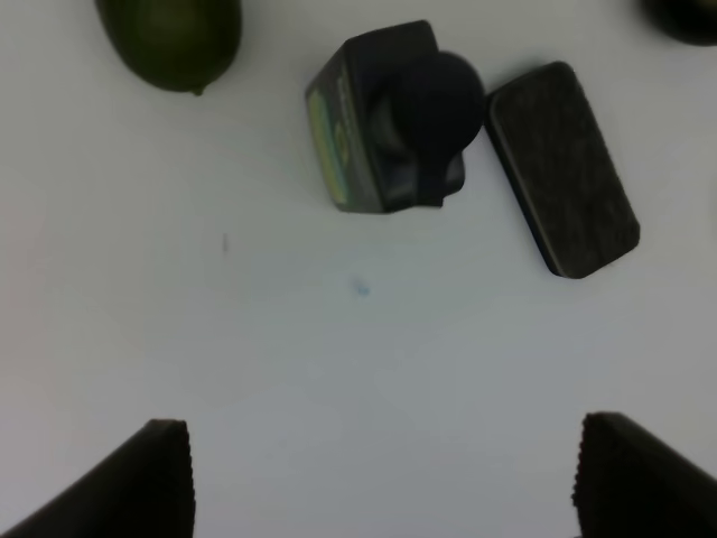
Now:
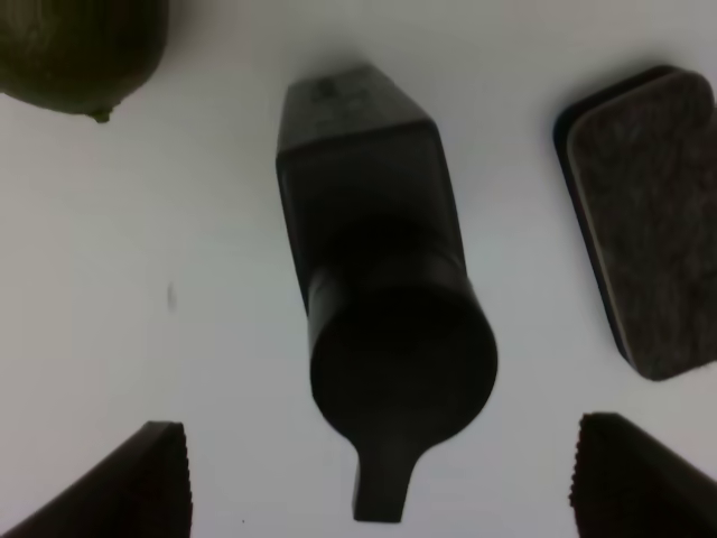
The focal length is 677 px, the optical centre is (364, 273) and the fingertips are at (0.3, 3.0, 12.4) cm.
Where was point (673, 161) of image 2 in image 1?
[558, 117]
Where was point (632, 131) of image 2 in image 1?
[529, 99]
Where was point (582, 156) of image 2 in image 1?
[501, 116]
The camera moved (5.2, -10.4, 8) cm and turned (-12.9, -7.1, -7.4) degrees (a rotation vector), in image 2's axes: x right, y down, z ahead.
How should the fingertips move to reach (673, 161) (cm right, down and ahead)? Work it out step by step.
In image 1: (558, 117)
Lens distortion: small
Without the rotation = (558, 117) rotated by (12.9, 7.1, 7.4) degrees = (705, -31)
Disparity in y = -31 − 161 = -192 px
Pixels from centre = -31 − 273 = -304 px
Depth = (focal length × move down − pixels from centre × move ahead) / disparity = (677 × (-10.4) − (-304) × 8) / (-192) = (-7040.8 − (-2432)) / (-192) = -4608.8 / (-192) = 24.0 cm
Right of the camera ≈ 10.8 cm
Down from the camera ≈ -3.9 cm
Offset = (right, down, depth) − fingertips = (10.8, -3.9, 24.0) − (0.3, 3.0, 12.4) = (10.5, -6.9, 11.6) cm
Between the fingers? no
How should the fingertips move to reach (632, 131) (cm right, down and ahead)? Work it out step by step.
In image 1: (529, 99)
Lens distortion: small
Without the rotation = (529, 99) rotated by (12.9, 7.1, 7.4) degrees = (675, -56)
Disparity in y = -56 − 131 = -187 px
Pixels from centre = -56 − 273 = -329 px
Depth = (focal length × move down − pixels from centre × move ahead) / disparity = (677 × (-10.4) − (-329) × 8) / (-187) = (-7040.8 − (-2632)) / (-187) = -4408.8 / (-187) = 23.6 cm
Right of the camera ≈ 9.2 cm
Down from the camera ≈ -4.9 cm
Offset = (right, down, depth) − fingertips = (9.2, -4.9, 23.6) − (0.3, 3.0, 12.4) = (8.9, -7.9, 11.2) cm
Between the fingers? no
